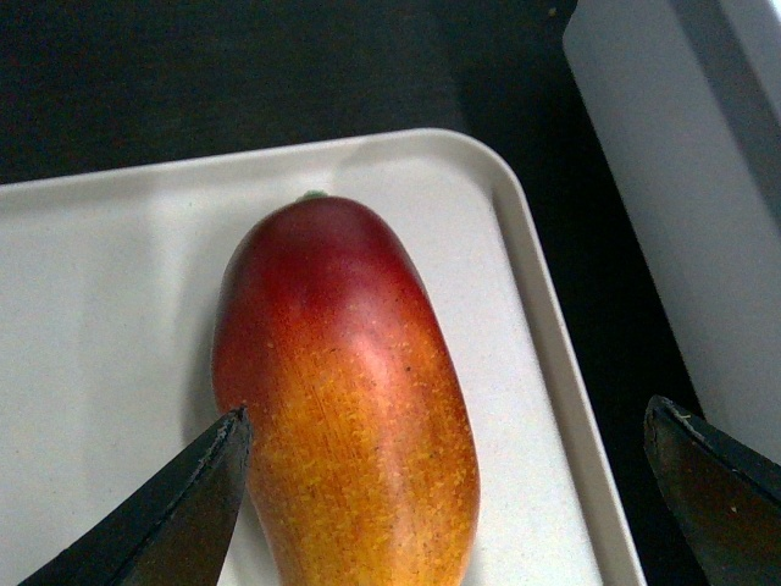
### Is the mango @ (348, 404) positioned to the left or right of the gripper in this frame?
left

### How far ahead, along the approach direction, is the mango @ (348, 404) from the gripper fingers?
5 mm

